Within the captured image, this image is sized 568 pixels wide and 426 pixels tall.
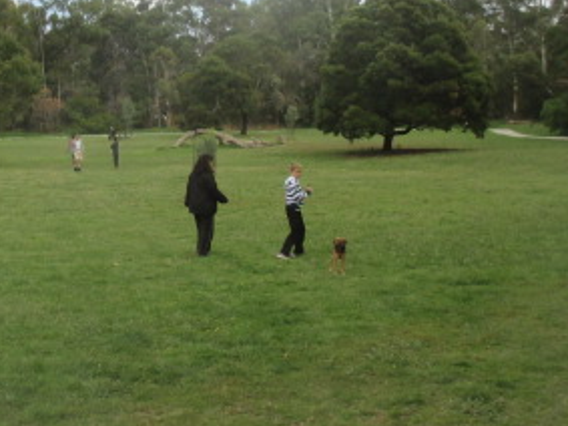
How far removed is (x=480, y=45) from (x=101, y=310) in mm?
75592

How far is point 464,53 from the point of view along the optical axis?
138 feet

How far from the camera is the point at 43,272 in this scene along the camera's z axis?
1120 centimetres

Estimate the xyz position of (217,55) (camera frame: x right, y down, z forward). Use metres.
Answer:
(-5.84, -14.03, 76.37)

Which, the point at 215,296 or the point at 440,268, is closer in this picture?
the point at 215,296

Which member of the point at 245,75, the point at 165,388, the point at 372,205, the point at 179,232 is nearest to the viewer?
the point at 165,388

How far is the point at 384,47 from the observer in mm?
40974

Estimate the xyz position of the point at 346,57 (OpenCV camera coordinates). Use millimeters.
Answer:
(3007, -7587, 42463)

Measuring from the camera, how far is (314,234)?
1513 centimetres

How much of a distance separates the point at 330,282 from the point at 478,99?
31.1 meters

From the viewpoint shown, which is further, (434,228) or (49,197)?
(49,197)

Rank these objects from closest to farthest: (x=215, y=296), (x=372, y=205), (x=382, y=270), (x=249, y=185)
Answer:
(x=215, y=296) → (x=382, y=270) → (x=372, y=205) → (x=249, y=185)

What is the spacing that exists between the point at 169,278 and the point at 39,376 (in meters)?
4.16

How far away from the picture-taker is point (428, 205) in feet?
62.5

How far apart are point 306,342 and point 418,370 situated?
118 cm

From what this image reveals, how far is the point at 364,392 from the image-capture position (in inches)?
271

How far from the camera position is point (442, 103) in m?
40.4

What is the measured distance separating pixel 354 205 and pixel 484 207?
8.71 ft

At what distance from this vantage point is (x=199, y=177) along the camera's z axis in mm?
12489

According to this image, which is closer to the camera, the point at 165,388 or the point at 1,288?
the point at 165,388

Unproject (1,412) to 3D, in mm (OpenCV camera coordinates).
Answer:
(-2016, 1427, 6149)

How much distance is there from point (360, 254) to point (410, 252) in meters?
0.72

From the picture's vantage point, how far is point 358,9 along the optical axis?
43.6 metres
